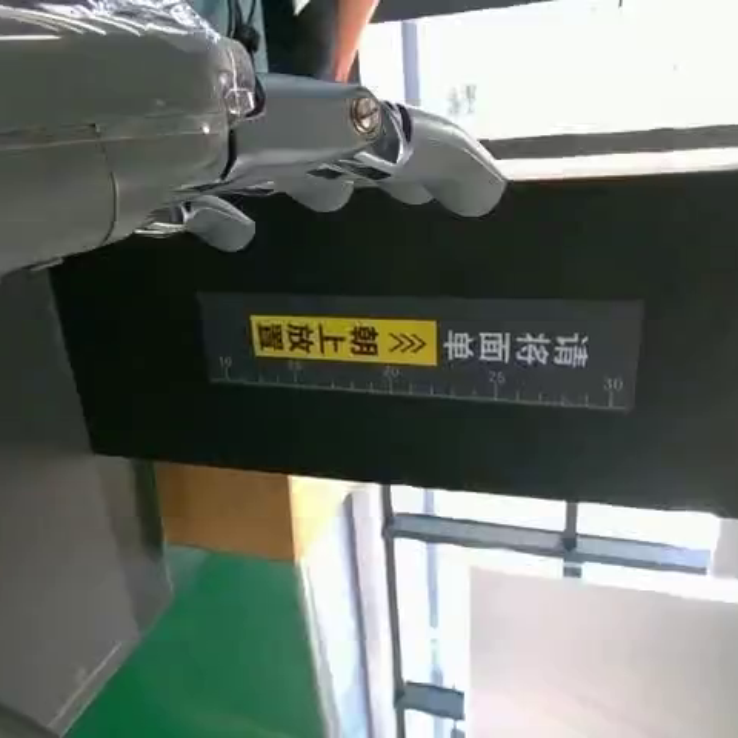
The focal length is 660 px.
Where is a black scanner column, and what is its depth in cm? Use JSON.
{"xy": [631, 352], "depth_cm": 23.6}
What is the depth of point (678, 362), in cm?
23.2
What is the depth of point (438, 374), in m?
0.27
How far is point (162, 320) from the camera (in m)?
0.30
